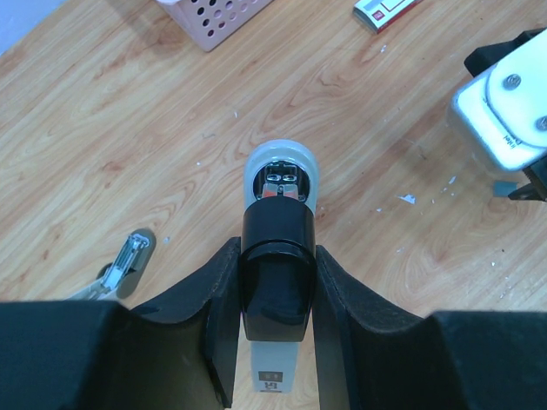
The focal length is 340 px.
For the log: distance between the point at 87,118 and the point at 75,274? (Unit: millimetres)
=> about 177 millimetres
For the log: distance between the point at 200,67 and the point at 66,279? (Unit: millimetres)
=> about 266 millimetres
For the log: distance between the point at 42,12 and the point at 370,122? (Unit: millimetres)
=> about 439 millimetres
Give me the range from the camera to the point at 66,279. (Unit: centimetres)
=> about 34.6 centimetres
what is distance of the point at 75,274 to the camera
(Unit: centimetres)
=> about 34.6 centimetres
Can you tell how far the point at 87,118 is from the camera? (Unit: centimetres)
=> about 39.1 centimetres
